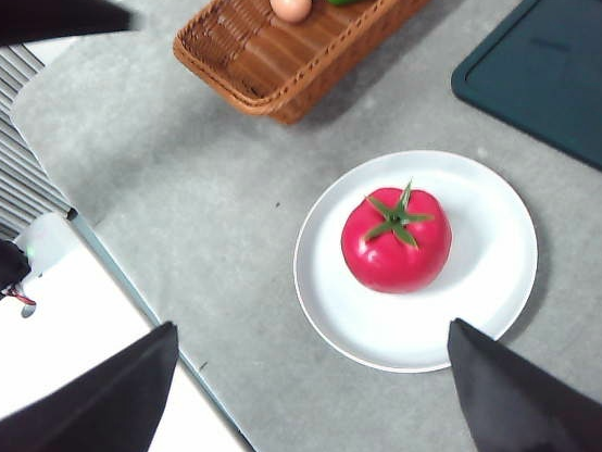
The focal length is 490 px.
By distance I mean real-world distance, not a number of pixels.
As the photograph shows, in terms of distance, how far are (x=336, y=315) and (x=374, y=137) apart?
0.576 feet

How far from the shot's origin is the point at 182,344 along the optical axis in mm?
433

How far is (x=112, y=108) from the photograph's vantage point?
2.059 ft

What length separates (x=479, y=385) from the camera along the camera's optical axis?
0.103 metres

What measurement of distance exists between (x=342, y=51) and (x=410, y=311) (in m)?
0.242

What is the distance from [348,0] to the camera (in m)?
0.524

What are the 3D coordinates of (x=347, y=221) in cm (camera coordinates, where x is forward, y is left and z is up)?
(36.9, -3.5, 0.4)

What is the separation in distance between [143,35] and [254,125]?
0.903 feet

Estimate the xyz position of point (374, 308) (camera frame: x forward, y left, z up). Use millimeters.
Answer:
(384, -58, -64)

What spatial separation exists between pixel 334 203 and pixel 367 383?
154 mm

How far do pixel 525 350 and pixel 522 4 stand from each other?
12.88 inches

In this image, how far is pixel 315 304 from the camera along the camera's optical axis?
0.394 meters

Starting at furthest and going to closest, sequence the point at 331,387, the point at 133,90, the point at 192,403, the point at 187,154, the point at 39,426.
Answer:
the point at 133,90 > the point at 187,154 > the point at 192,403 > the point at 331,387 > the point at 39,426

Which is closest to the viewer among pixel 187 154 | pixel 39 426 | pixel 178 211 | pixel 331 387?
pixel 39 426

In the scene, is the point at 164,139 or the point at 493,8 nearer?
the point at 493,8

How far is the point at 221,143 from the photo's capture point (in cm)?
52.9

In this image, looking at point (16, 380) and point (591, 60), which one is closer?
point (591, 60)

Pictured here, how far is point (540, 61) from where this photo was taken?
42.7 centimetres

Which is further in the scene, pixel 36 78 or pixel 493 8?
pixel 36 78

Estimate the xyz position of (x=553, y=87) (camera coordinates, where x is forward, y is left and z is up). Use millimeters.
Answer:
(410, -214, 118)

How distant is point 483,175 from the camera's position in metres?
0.387

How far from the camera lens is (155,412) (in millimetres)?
110

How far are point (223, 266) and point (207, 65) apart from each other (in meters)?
0.240
